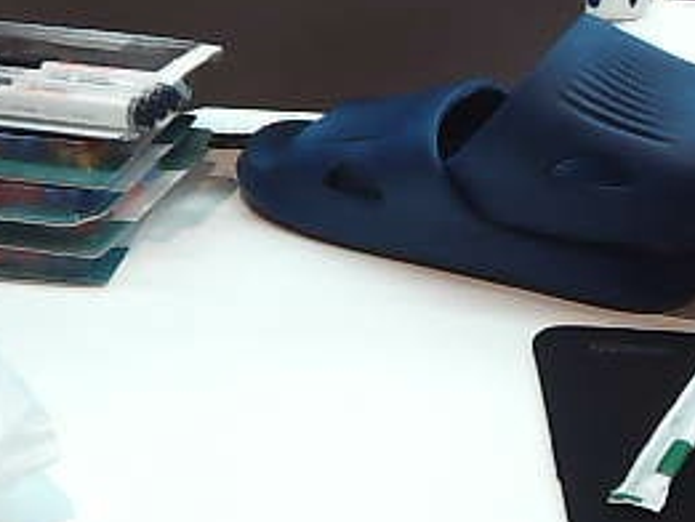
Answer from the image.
Is point (99, 182) nearer the camera than point (469, 75), or is it the reverse?
a: point (99, 182) b: point (469, 75)
a: point (99, 182)
So how far away from us is point (326, 19) in this picture?
a: 0.294 m b: 0.469 m c: 0.184 m d: 0.748 m
d: 0.748 m
Quick one: depth of point (75, 400)?
a: 0.480 m b: 1.052 m c: 0.710 m
a: 0.480 m
